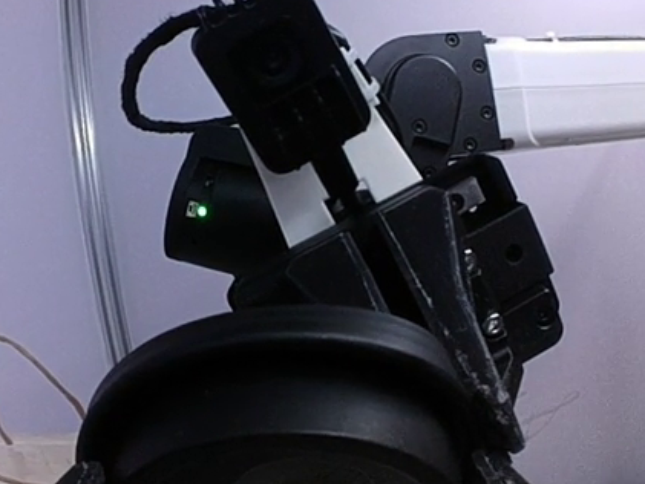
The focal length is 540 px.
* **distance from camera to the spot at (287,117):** 14.8 centimetres
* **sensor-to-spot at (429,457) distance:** 8.3 centimetres
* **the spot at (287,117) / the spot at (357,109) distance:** 2.1 centimetres
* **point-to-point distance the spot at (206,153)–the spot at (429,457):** 19.2 centimetres
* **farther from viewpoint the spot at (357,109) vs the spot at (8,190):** The spot at (8,190)
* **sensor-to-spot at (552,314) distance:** 17.5 centimetres
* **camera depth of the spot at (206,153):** 24.4 centimetres
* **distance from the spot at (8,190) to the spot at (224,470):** 68.0 centimetres
